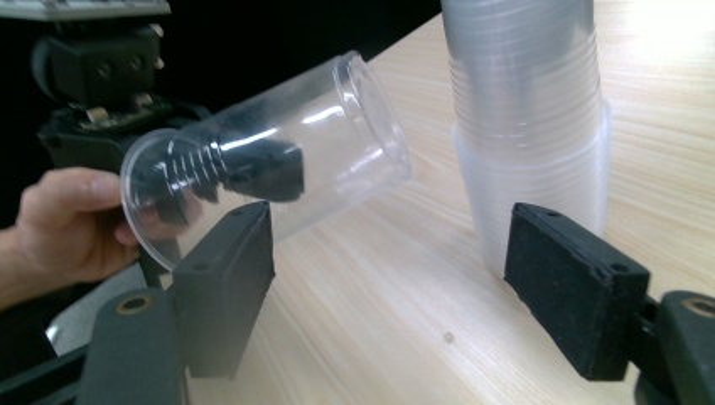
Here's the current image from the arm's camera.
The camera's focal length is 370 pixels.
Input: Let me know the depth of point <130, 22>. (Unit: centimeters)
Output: 19.9 centimeters.
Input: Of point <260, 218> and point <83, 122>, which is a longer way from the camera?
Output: Point <83, 122>.
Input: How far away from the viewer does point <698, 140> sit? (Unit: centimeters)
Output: 24.3 centimeters.
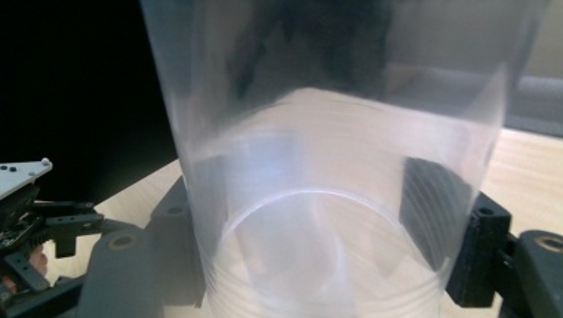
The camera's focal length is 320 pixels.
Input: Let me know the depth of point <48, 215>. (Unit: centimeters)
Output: 31.5 centimeters.
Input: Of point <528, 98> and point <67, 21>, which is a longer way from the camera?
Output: Point <528, 98>.
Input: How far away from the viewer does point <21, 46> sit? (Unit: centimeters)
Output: 58.6 centimeters.
